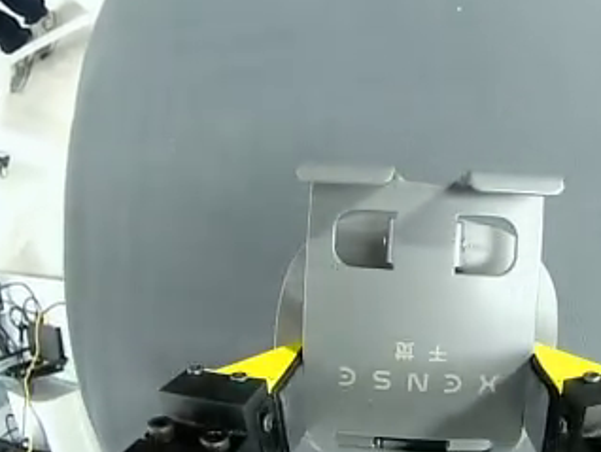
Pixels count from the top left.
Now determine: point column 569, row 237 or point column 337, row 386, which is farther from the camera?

Farther: point column 569, row 237

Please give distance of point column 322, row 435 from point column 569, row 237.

approx 19.0 centimeters

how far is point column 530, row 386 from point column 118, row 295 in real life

approx 27.5 centimeters

